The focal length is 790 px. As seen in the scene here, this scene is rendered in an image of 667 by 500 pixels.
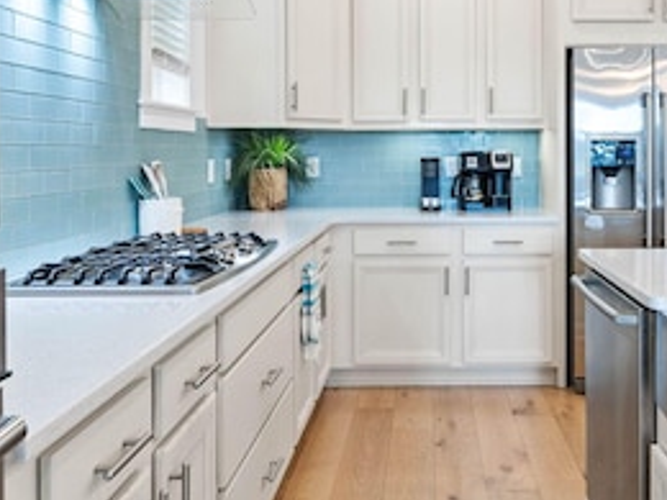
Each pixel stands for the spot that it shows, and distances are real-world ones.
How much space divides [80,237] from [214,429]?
84cm

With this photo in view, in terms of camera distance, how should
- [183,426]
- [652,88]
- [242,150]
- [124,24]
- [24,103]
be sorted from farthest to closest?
[242,150] → [652,88] → [124,24] → [24,103] → [183,426]

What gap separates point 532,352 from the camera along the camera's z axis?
3964 millimetres

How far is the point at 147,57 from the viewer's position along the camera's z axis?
2.88 metres

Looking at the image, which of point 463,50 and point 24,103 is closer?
point 24,103

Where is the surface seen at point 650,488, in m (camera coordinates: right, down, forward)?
(0.76, 0.57, 1.88)

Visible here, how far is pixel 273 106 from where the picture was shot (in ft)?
12.9

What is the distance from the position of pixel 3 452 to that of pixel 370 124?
138 inches

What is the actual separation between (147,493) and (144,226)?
147 cm

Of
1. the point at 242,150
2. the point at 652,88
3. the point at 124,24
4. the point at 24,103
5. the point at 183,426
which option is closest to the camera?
the point at 183,426

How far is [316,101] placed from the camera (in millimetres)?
4052

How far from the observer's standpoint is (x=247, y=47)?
153 inches

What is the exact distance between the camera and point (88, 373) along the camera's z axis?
1.24 metres

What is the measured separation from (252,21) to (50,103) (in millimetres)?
1863

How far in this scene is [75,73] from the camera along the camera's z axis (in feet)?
7.63

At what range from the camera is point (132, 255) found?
2.17m

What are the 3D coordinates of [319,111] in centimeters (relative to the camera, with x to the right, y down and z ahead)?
(-6, -72, 407)

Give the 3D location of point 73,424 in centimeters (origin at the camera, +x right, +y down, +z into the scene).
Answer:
(-33, 22, 111)

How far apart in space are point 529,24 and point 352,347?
1.95 m

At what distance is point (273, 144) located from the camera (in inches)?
170

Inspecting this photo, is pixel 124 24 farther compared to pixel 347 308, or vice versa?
pixel 347 308

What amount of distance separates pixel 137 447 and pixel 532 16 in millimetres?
3412

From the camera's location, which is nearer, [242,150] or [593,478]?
[593,478]
